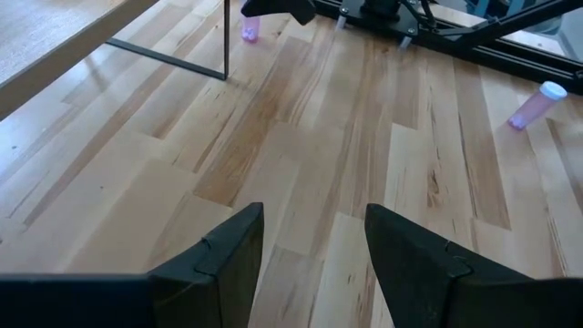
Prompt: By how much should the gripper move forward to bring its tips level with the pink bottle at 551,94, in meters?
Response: 0.259 meters or so.

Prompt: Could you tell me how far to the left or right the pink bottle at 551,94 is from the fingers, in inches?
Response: Should be 11.6 inches to the right.

